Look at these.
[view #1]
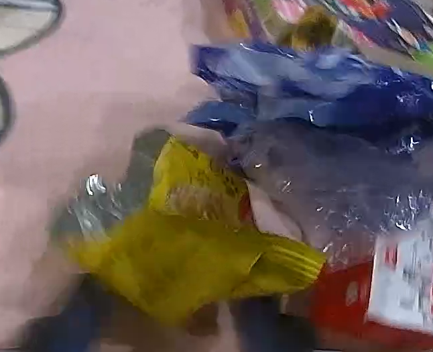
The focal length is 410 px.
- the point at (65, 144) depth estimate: 15.9 cm
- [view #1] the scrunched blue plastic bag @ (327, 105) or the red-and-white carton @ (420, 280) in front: the scrunched blue plastic bag
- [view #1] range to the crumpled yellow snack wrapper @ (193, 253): 9.1 cm
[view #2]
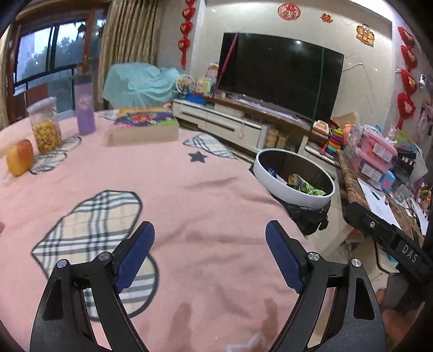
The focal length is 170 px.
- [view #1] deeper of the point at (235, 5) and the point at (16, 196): the point at (235, 5)
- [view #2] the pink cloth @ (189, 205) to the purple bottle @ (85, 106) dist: 44.6 cm
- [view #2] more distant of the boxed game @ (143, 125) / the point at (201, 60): the point at (201, 60)
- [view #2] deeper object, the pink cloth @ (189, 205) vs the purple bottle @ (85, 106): the purple bottle
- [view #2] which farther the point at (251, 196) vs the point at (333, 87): the point at (333, 87)
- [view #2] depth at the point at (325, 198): 26.1 cm
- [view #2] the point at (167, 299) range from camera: 13.4 cm
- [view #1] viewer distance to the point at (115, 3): 25.1 cm
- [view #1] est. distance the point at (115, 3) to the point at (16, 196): 16.7 cm
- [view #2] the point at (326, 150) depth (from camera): 105.4 cm
